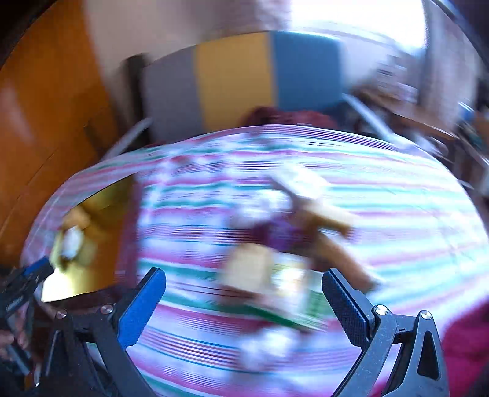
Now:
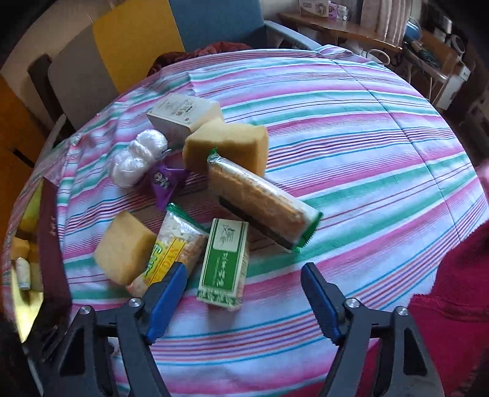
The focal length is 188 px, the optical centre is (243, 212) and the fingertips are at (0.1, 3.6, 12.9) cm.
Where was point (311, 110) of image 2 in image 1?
[382, 204]
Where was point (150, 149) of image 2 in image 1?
[276, 207]
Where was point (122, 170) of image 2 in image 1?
[250, 215]
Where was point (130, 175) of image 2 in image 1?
[255, 221]
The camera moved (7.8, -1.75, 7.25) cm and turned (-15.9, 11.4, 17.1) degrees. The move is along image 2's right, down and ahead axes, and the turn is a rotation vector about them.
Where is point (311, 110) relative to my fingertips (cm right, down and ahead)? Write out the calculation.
Match in image 1: (382, 204)
Lens distortion: too large to triangulate
Depth by eye ≈ 23.4 cm
Right of the camera ≈ 10.0 cm
Down from the camera ≈ -15.1 cm
Offset = (right, down, depth) - fingertips = (10.0, -15.1, 23.4) - (0.1, 3.6, 12.9) = (9.9, -18.7, 10.5) cm
Between the fingers? no
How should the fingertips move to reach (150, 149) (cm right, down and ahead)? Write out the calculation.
Match in image 1: (276, 207)
Lens distortion: too large to triangulate
Depth by eye ≈ 16.8 cm
Right of the camera ≈ -9.5 cm
Down from the camera ≈ -6.6 cm
Offset = (right, down, depth) - fingertips = (-9.5, -6.6, 16.8) - (0.1, 3.6, 12.9) = (-9.6, -10.2, 3.9) cm
Between the fingers? no
